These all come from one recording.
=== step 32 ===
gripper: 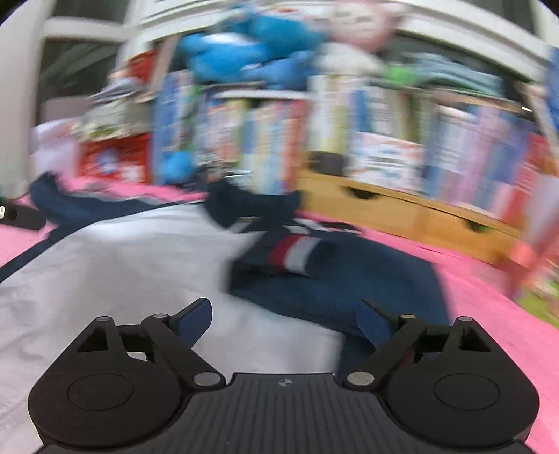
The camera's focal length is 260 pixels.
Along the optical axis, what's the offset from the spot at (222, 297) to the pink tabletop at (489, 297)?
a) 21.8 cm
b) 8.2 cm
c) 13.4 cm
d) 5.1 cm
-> d
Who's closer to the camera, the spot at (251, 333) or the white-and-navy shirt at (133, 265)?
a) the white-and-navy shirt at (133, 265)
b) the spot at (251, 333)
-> b
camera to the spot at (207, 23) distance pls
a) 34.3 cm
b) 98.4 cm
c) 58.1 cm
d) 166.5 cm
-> c
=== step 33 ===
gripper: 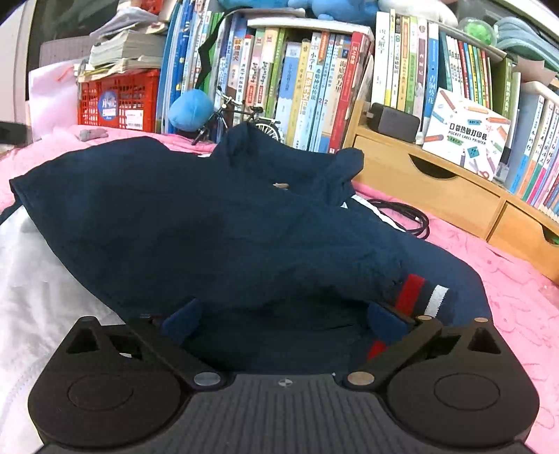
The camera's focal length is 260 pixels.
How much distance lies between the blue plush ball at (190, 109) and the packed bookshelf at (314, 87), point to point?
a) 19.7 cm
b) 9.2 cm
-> a
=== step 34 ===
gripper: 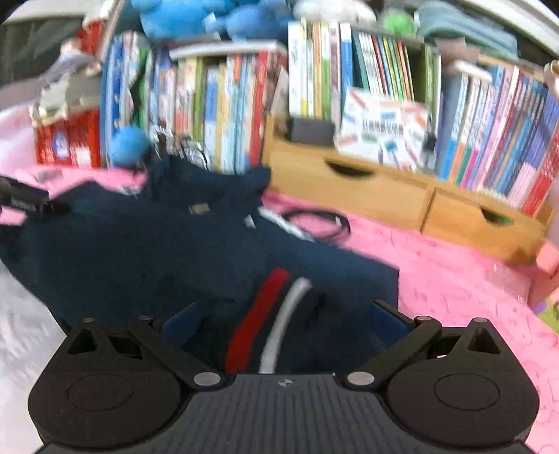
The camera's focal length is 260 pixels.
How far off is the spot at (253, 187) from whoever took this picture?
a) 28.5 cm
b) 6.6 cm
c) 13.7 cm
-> a
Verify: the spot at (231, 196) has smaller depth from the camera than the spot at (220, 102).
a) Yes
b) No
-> a
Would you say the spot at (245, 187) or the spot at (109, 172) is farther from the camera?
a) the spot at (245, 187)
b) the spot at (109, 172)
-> b
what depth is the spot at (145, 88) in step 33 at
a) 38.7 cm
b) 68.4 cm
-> a
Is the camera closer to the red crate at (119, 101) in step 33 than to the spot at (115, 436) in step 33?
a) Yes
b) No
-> b
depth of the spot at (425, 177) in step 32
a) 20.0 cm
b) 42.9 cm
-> b
